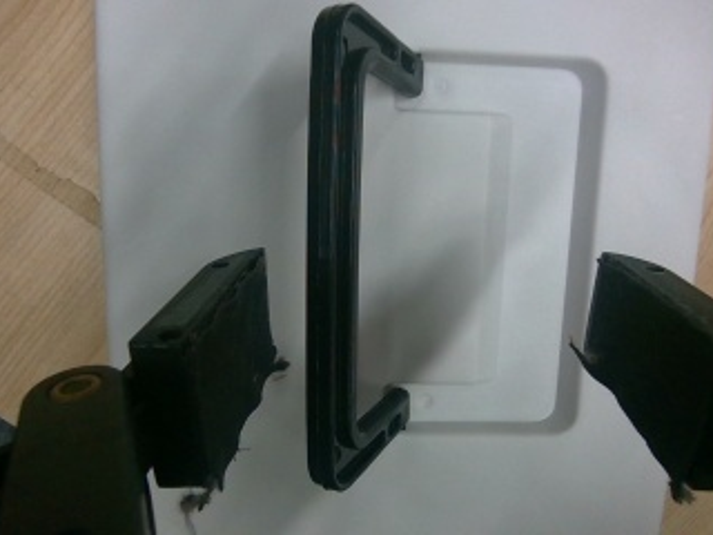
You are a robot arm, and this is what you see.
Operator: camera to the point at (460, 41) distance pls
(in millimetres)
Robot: 137 mm.
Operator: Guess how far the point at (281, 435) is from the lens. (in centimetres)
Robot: 15.6 cm.
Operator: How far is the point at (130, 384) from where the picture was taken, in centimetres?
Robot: 7.2 cm.
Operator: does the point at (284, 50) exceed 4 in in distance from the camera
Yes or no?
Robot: Yes.
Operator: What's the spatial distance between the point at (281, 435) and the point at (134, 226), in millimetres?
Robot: 78 mm.
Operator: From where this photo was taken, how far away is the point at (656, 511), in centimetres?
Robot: 15.3 cm.
